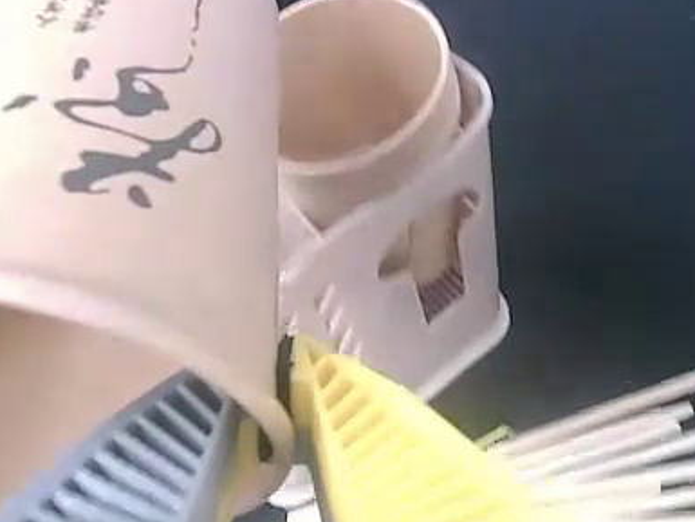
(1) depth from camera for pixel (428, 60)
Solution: Roughly 283 mm from the viewpoint.
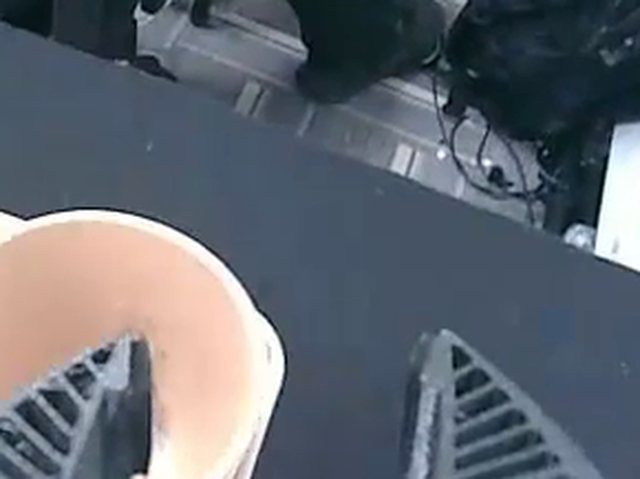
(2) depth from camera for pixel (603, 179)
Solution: Roughly 1319 mm from the viewpoint.
